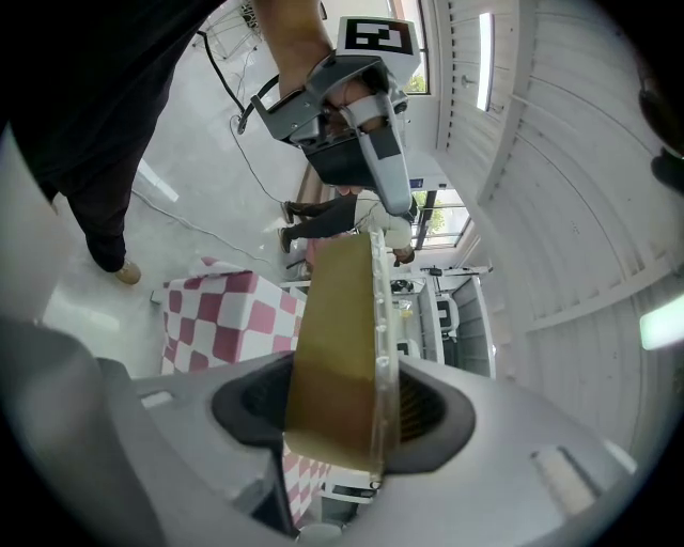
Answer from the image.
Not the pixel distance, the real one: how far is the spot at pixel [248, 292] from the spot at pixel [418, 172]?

Around 5219 mm.

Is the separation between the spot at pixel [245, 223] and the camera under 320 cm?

yes

